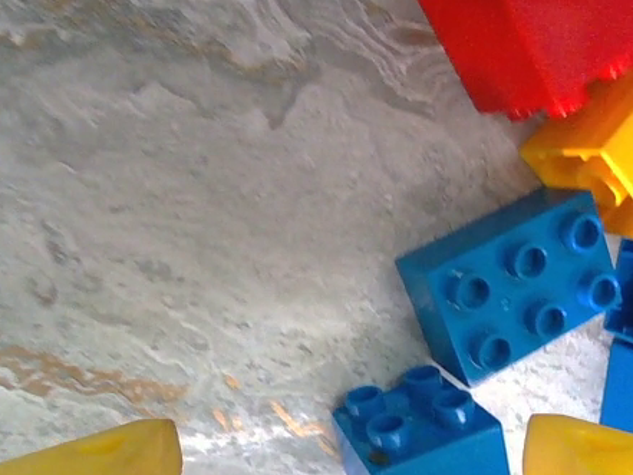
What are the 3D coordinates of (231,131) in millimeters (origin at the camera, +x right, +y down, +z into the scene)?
(-19, -24, 130)

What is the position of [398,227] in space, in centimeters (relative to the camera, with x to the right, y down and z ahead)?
(2.1, -0.3, 14.3)

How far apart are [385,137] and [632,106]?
56 millimetres

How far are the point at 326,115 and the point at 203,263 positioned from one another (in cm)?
4.6

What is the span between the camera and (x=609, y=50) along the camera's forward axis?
4.57 inches

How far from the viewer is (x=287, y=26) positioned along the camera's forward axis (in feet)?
0.428

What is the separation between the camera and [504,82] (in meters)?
0.126

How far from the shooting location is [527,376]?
15.9cm

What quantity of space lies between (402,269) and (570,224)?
41 millimetres

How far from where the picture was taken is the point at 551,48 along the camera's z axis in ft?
0.370

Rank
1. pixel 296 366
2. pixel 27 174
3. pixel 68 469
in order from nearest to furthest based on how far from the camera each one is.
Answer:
pixel 68 469
pixel 27 174
pixel 296 366

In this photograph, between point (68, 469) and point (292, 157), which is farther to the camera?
point (292, 157)

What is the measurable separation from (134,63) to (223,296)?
56mm

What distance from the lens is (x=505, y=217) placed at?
14.1cm

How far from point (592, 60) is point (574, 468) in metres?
0.084

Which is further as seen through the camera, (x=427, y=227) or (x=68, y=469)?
(x=427, y=227)

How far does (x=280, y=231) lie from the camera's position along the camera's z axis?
13.6 cm

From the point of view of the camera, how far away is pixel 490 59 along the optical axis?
12.6 centimetres

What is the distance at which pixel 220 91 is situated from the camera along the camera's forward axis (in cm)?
12.9

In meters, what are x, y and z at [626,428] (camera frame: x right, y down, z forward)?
(0.090, 0.055, 0.158)

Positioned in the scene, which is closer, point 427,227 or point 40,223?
point 40,223

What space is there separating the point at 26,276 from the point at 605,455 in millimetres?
115

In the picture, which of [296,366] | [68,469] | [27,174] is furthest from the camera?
[296,366]
